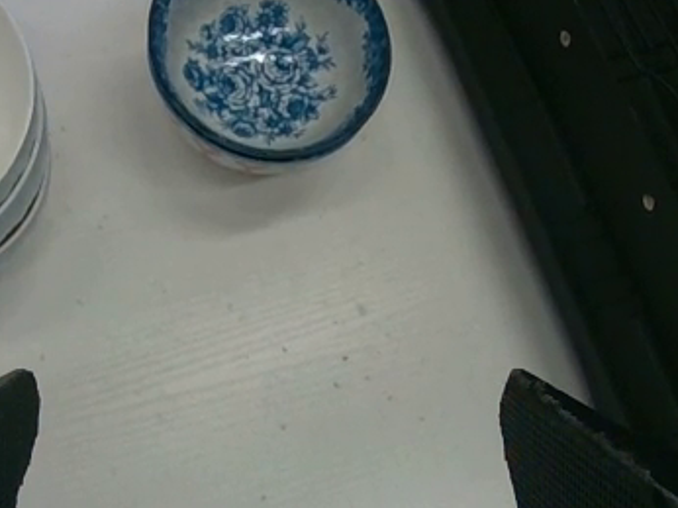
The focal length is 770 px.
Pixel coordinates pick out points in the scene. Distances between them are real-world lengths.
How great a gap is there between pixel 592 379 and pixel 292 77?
23.5 centimetres

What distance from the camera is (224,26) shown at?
40.4 cm

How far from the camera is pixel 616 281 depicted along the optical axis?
0.410 m

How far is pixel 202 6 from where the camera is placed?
392mm

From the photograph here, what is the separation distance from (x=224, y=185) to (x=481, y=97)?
16.1 centimetres

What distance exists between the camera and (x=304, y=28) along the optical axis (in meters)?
0.411

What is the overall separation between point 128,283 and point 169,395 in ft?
0.198

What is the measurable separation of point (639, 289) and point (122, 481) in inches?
10.93

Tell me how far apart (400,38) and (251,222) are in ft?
0.529

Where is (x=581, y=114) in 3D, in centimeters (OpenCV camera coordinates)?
(12.6, -7.2, 41.0)

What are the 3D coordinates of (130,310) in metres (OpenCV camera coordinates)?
(-0.105, 0.029, 0.377)

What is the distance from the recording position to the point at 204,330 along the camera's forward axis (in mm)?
385

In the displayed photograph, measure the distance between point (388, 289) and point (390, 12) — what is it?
18.2 centimetres

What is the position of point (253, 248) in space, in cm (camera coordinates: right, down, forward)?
(-4.6, -0.3, 40.8)

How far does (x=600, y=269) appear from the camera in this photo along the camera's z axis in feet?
1.360

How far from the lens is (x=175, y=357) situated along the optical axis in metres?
0.376

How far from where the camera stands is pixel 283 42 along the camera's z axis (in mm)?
413

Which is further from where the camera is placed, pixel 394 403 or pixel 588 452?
pixel 394 403

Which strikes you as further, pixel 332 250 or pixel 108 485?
pixel 332 250

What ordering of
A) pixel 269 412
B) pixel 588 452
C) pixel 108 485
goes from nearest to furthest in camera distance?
1. pixel 588 452
2. pixel 108 485
3. pixel 269 412

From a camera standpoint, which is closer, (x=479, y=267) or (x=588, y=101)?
(x=588, y=101)

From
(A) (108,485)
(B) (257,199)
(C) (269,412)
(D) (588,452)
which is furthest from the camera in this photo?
(B) (257,199)

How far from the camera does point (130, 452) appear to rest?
354mm
